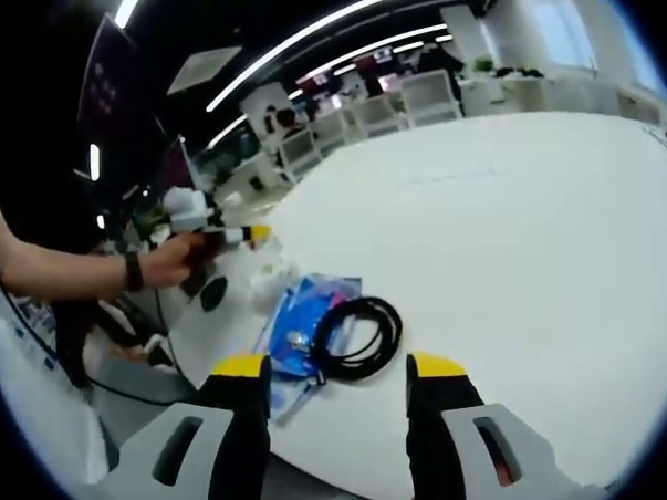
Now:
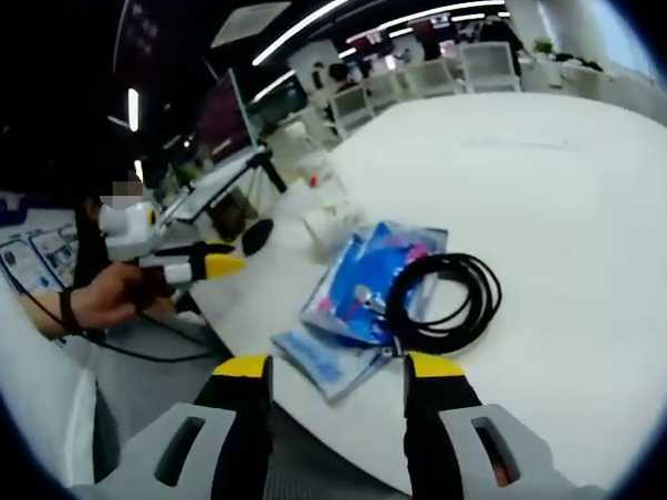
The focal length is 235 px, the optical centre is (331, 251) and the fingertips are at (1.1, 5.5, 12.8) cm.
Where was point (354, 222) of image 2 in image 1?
[287, 277]
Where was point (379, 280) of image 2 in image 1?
[307, 325]
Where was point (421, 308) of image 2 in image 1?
[342, 344]
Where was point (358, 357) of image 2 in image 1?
[295, 387]
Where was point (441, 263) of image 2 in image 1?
[357, 306]
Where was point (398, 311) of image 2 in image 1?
[321, 349]
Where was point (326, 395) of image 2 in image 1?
[273, 418]
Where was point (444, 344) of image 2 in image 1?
[358, 372]
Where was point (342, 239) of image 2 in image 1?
[278, 293]
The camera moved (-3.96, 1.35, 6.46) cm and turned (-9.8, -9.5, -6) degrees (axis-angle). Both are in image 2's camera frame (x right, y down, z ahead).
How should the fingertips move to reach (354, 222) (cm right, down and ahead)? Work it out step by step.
Match in image 1: (287, 277)
Lens distortion: small
Corrected for the turn = (287, 277) rotated by (9.8, 9.5, 6) degrees = (326, 234)
Parallax in x = 326 - 354 = -28 px
Pixels from centre = 326 - 331 = -5 px
Depth = (focal length × move right - pixels from centre × move ahead) / parallax = (235 × (-3.96) - (-5) × 6.46) / (-28) = (-930.6 - (-32.3)) / (-28) = -898.3 / (-28) = 32.1 cm
Right of the camera = (x - centre x) × depth / focal length = (354 - 331) × 32.1 / 235 = 3.1 cm
Down from the camera = (y - centre y) × depth / focal length = (222 - 251) × 32.1 / 235 = -4.0 cm
Offset = (right, down, depth) - fingertips = (3.1, -4.0, 32.1) - (1.1, 5.5, 12.8) = (2.0, -9.5, 19.3) cm
Between the fingers? no
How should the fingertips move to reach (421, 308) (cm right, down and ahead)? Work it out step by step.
Match in image 1: (342, 344)
Lens distortion: too large to triangulate
Depth ≈ 21.2 cm
Right of the camera ≈ 8.8 cm
Down from the camera ≈ 5.5 cm
Offset = (right, down, depth) - fingertips = (8.8, 5.5, 21.2) - (1.1, 5.5, 12.8) = (7.7, 0.0, 8.4) cm
Between the fingers? no
